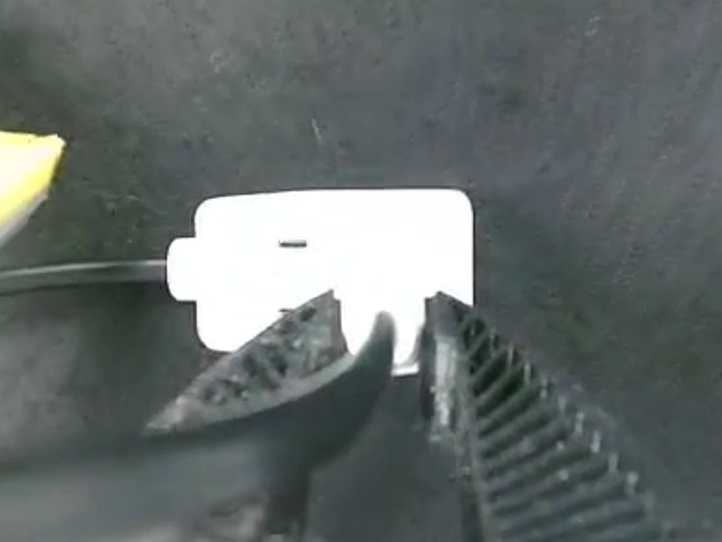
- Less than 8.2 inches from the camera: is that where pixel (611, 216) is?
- yep
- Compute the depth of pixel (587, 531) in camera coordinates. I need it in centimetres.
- 8.9 centimetres
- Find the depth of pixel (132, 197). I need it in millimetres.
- 174 millimetres
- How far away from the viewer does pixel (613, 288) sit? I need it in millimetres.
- 161 millimetres
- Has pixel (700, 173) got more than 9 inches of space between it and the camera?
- nope
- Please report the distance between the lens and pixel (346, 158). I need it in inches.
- 6.6 inches
